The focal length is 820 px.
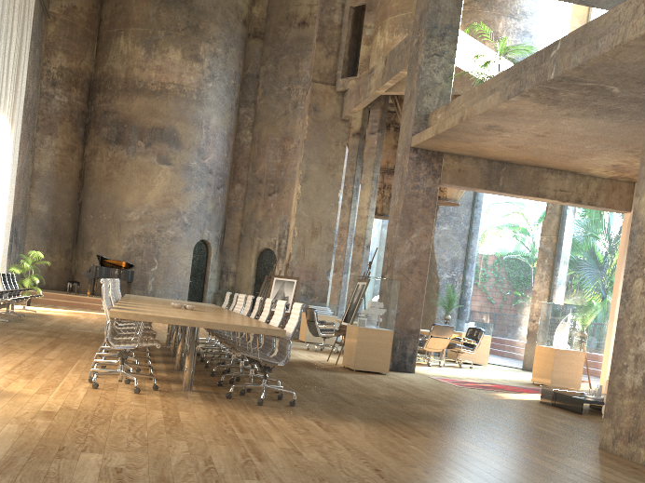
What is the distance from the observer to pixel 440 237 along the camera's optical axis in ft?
69.6

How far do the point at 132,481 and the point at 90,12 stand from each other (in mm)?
25943

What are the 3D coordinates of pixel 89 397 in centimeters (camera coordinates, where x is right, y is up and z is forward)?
(-200, -134, 685)

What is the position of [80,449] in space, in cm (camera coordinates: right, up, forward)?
(-146, -125, 477)

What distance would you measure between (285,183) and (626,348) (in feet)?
68.8

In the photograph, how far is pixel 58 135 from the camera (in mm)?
26621

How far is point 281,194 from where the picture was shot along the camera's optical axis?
27.9 meters

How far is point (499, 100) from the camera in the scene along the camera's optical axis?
35.9 ft

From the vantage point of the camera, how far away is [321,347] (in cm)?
1743

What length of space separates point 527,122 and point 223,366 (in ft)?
17.8

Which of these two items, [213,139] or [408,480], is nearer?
[408,480]

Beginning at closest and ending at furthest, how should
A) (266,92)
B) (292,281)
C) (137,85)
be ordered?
(292,281)
(137,85)
(266,92)

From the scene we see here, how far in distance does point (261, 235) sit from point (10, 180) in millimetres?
9318

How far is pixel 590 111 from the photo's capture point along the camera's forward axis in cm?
1077

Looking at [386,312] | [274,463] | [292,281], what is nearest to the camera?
[274,463]

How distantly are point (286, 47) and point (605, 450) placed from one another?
22.9m

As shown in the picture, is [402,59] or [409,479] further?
[402,59]

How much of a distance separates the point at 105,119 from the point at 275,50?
6.24 meters

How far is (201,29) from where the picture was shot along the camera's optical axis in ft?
89.5

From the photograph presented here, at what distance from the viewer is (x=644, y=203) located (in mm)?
7690

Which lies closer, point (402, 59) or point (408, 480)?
point (408, 480)

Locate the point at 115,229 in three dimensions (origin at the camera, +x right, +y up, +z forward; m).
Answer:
(-6.72, 0.39, 26.50)

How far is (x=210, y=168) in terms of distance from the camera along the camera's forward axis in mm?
27583
